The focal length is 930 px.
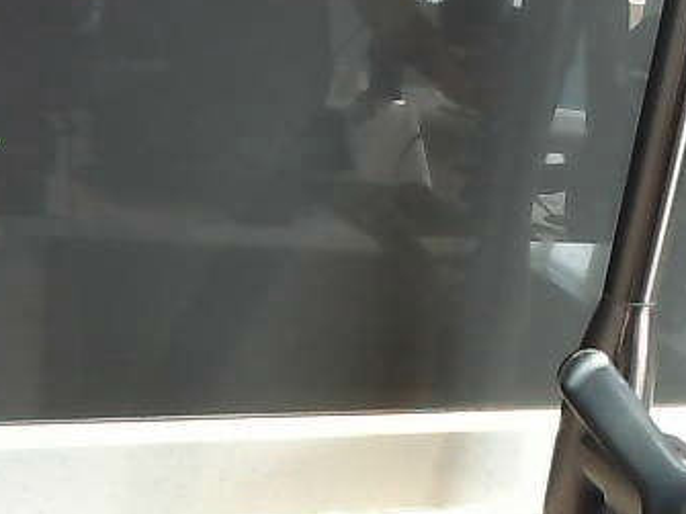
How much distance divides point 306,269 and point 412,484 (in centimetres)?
12.2

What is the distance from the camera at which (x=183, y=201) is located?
421 mm

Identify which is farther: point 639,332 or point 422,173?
point 422,173

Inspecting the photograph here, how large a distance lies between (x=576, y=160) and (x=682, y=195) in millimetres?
73

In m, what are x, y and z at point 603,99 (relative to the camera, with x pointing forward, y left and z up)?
(0.458, -0.129, 0.078)

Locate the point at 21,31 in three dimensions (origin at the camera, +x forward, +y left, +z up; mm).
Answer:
(388, 123, 86)

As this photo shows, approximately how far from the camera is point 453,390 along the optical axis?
1.578ft

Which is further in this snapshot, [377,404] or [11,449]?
[377,404]

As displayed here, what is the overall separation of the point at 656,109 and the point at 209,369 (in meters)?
0.233

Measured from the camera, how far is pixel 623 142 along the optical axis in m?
0.468

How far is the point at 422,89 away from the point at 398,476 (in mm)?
189

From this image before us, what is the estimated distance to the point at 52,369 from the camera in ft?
1.400

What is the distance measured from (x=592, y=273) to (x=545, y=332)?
0.040 m

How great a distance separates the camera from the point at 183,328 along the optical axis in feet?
1.432

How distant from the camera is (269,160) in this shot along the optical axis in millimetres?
425

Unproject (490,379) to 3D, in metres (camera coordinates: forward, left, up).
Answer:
(0.484, -0.078, -0.065)

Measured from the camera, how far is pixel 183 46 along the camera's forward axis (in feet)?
1.323

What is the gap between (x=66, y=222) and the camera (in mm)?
411

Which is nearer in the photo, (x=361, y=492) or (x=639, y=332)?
(x=639, y=332)

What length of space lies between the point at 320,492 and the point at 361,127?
0.579ft

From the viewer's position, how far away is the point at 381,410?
0.475 metres
